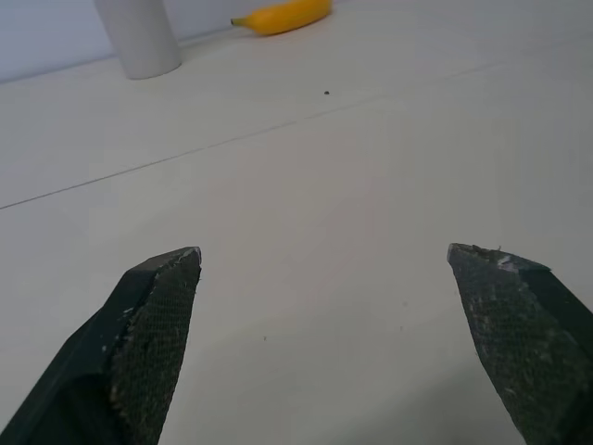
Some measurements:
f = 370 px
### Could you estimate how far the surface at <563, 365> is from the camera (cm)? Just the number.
6.0

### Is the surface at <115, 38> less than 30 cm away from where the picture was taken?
nope

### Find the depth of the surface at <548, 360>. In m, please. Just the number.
0.063

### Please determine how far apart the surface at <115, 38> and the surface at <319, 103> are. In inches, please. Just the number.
12.2

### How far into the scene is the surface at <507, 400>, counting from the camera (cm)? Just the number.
7.5

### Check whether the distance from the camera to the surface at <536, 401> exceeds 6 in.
nope

